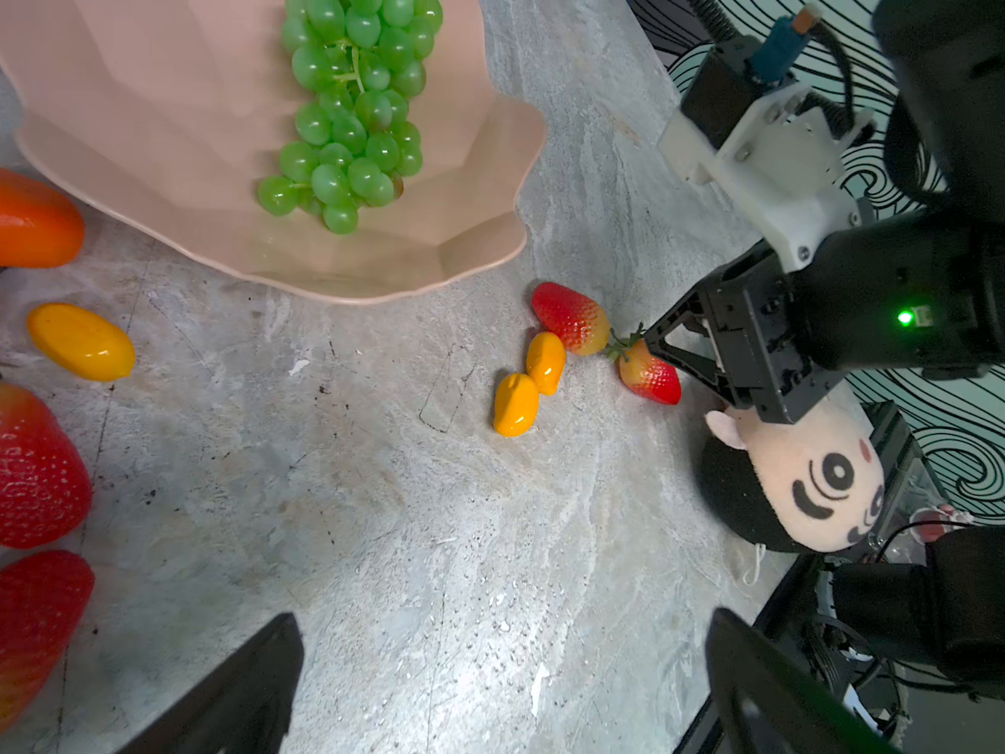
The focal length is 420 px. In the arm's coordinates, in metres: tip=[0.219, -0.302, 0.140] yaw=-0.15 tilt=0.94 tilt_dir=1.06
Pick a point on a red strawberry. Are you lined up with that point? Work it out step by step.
Red strawberry: pixel (571, 315)
Spot straight below the gripper: (379, 602)
Gap right in the picture: about 0.103 m
Gap up in the picture: about 0.160 m
Picture right, in the arm's axes = (cos(yaw), sin(yaw)) = (cos(-0.15), sin(-0.15)) = (0.989, -0.149)
Picture up, in the arm's axes = (-sin(yaw), cos(yaw)) = (0.149, 0.989)
Move = gap right * picture right + gap up * picture up = 0.103 * (0.989, -0.149) + 0.160 * (0.149, 0.989) = (0.126, 0.143) m
Target = tip + move = (0.219, -0.302) + (0.126, 0.143) = (0.345, -0.159) m
Length of the move = sqrt(0.126^2 + 0.143^2) = 0.191 m
Lined up (within 0.02 m)? 0.191 >= 0.02, so no
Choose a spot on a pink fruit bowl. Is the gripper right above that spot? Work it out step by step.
Pink fruit bowl: pixel (160, 92)
Spot straight below the gripper: (379, 602)
Gap right in the picture: about -0.135 m
Gap up in the picture: about 0.218 m
Picture right, in the arm's axes = (cos(yaw), sin(yaw)) = (cos(-0.15), sin(-0.15)) = (0.989, -0.149)
Picture up, in the arm's axes = (-sin(yaw), cos(yaw)) = (0.149, 0.989)
Move = gap right * picture right + gap up * picture up = -0.135 * (0.989, -0.149) + 0.218 * (0.149, 0.989) = (-0.101, 0.236) m
Target = tip + move = (0.219, -0.302) + (-0.101, 0.236) = (0.118, -0.066) m
Length of the move = sqrt((-0.101)^2 + 0.236^2) = 0.257 m
Lined up (within 0.02 m)? 0.257 >= 0.02, so no
